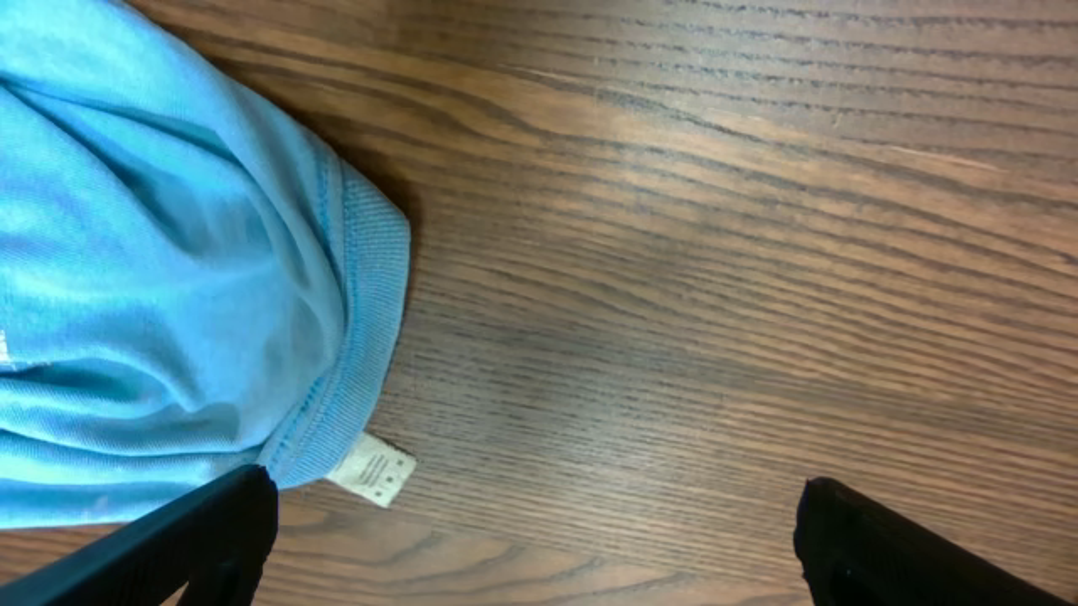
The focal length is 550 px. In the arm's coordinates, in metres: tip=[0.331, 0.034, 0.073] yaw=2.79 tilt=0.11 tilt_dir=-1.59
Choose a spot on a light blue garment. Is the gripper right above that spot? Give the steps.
Light blue garment: at (204, 244)
Where the gripper would land: (547, 320)
Offset right in the image ≈ -0.098 m
Offset up in the image ≈ 0.027 m
Image right, in the arm's axes = (cos(yaw), sin(yaw)) = (cos(2.79), sin(2.79)) = (-0.939, 0.344)
Image up, in the arm's axes = (-sin(yaw), cos(yaw)) = (-0.344, -0.939)
Move = offset right × image right + offset up × image up = -0.098 × (-0.939, 0.344) + 0.027 × (-0.344, -0.939) = (0.083, -0.059) m
New position = tip + move = (0.331, 0.034) + (0.083, -0.059) = (0.414, -0.025) m
Length of the move = √(0.083² + (-0.059)²) = 0.102 m
Lined up (within 0.02 m)? 0.102 ≥ 0.02, so no
